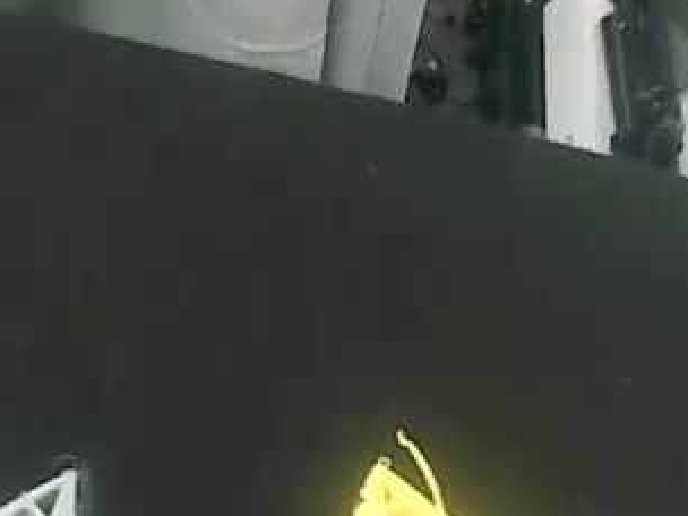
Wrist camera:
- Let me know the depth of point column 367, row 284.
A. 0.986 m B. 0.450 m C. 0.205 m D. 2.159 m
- B
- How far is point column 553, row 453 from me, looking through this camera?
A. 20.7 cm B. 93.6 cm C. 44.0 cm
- C
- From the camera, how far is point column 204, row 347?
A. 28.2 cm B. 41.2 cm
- B
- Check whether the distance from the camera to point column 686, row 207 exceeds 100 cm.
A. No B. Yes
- A
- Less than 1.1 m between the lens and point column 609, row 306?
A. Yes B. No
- A
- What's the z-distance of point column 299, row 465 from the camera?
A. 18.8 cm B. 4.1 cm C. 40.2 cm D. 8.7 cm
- C
